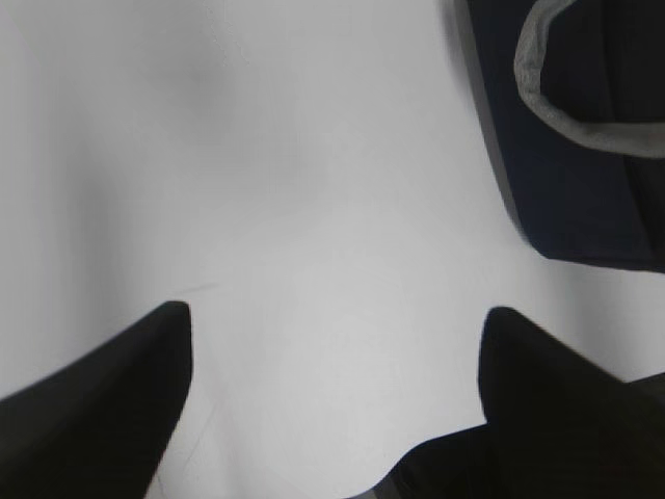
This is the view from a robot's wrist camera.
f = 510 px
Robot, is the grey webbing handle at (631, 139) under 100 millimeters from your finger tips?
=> no
